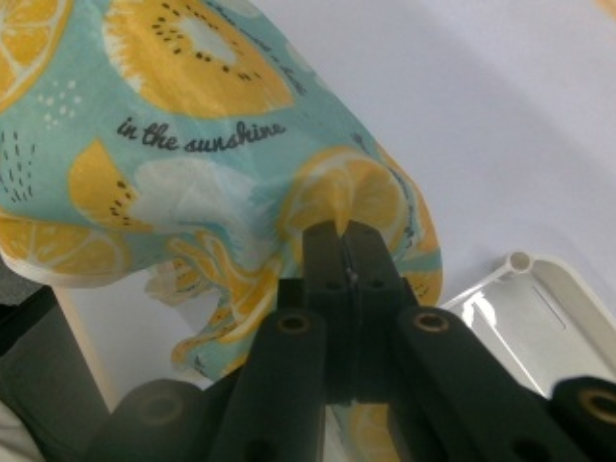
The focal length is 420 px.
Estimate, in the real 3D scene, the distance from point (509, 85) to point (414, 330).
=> 13.1in.
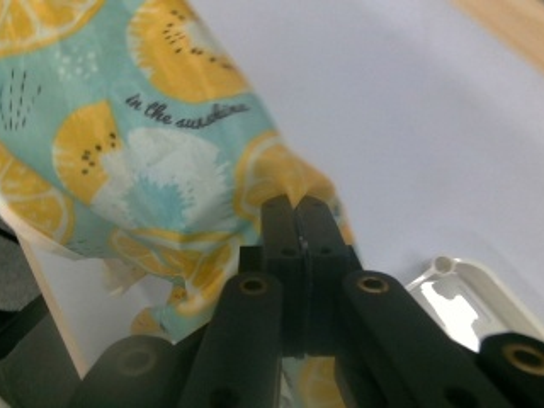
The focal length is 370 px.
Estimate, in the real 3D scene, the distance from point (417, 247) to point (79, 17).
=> 11.6in.
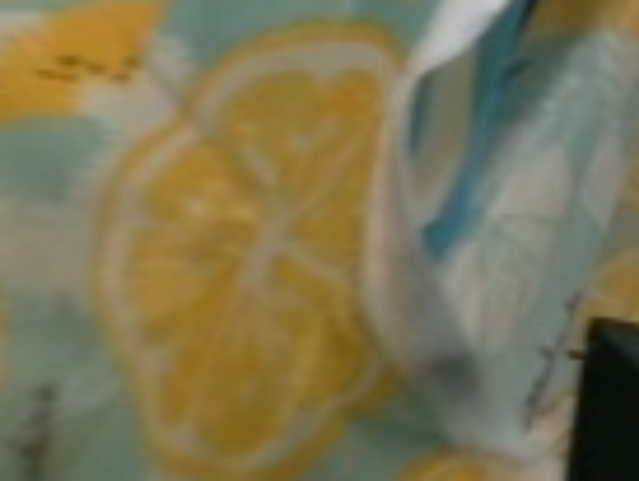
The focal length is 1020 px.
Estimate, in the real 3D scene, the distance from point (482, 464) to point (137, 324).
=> 2.1in.
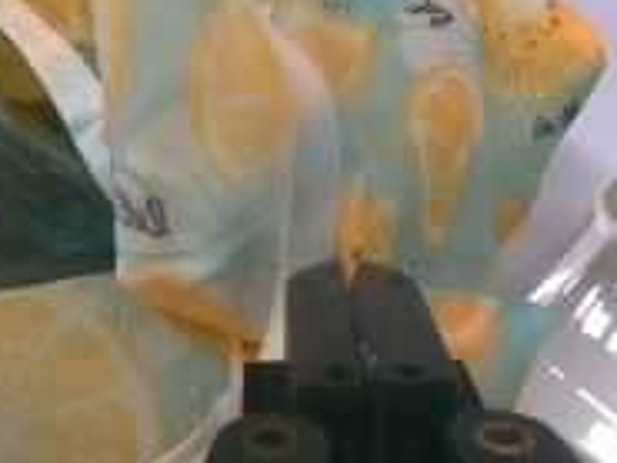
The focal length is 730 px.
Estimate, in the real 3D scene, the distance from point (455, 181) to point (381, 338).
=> 1.9in.
